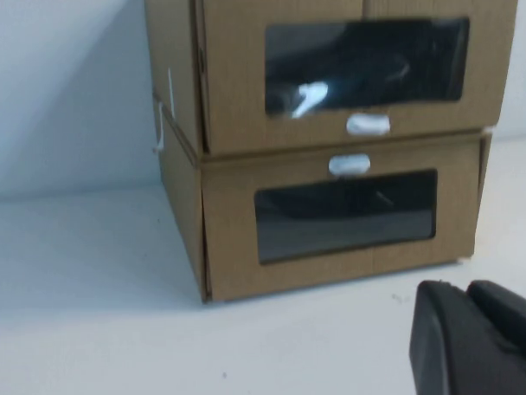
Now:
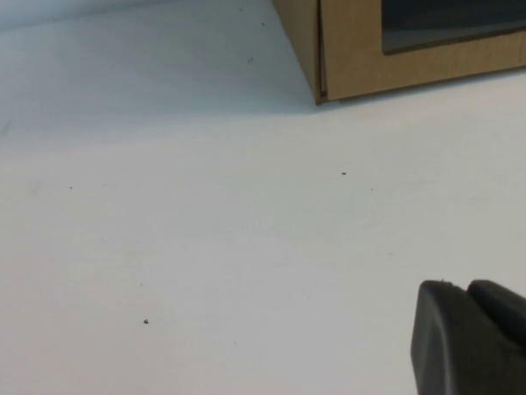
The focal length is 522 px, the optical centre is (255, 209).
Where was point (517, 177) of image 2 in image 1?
[372, 384]
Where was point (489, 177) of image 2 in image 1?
[349, 384]
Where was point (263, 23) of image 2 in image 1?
[160, 219]
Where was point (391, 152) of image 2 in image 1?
[267, 356]
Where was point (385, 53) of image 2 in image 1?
[261, 263]
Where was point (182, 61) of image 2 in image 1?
[79, 254]
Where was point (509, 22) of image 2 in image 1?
[362, 240]
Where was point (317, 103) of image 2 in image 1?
[204, 302]
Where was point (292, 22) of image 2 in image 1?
[184, 227]
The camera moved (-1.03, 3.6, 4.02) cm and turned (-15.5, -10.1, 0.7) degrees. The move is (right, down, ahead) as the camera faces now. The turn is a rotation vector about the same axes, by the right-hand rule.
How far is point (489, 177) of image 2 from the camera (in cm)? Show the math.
Same point in image 1: (349, 384)
Lens distortion: small
With the camera's turn undone = (349, 384) rotated by (15.5, 10.1, -0.7) degrees = (442, 239)
Parallax in y = 239 − 177 = 62 px
Pixels from centre = 239 − 209 = 30 px
Depth = (focal length × move down − pixels from centre × move ahead) ÷ parallax = (522 × 3.6 − 30 × 4.02) ÷ 62 = (1879.2 − 120.6) ÷ 62 = 1758.6 ÷ 62 = 28.4 cm
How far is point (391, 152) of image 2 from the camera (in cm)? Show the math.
Same point in image 1: (267, 356)
Lens distortion: small
With the camera's turn undone = (267, 356) rotated by (15.5, 10.1, -0.7) degrees = (360, 211)
Parallax in y = 211 − 152 = 59 px
Pixels from centre = 211 − 209 = 2 px
Depth = (focal length × move down − pixels from centre × move ahead) ÷ parallax = (522 × 3.6 − 2 × 4.02) ÷ 59 = (1879.2 − 8.04) ÷ 59 = 1871.16 ÷ 59 = 31.7 cm
